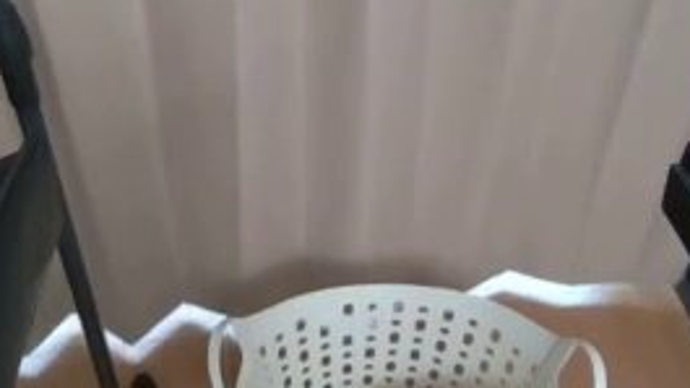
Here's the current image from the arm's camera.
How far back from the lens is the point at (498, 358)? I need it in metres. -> approximately 1.18 metres
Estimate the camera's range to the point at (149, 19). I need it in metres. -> approximately 1.05 metres
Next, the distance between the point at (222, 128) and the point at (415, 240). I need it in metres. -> approximately 0.41 metres
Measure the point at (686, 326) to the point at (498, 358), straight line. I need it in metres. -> approximately 0.56 metres
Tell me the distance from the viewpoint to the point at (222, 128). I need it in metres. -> approximately 1.16 metres
